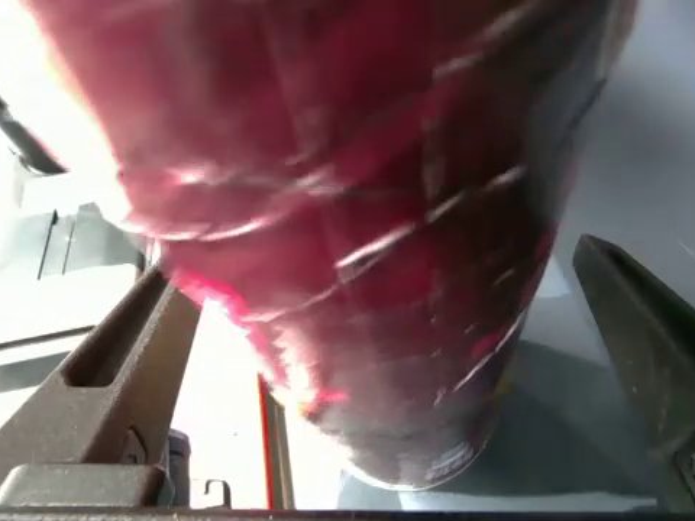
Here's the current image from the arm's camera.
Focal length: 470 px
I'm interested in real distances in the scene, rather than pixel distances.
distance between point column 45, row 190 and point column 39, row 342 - 0.147 metres.
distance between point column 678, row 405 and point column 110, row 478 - 0.092 metres.
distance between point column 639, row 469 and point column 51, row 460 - 0.173 metres.
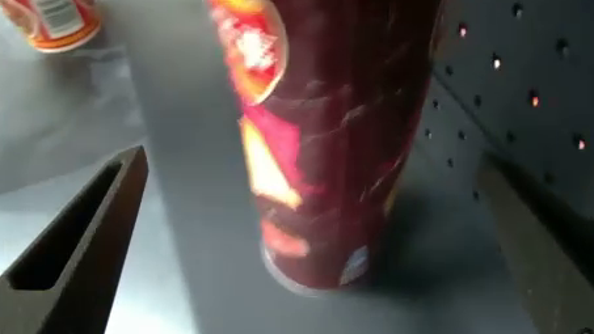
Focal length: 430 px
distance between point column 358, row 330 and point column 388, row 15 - 0.180 metres.
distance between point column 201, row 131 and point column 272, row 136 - 0.192 metres.
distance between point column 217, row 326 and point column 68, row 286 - 0.166 metres.
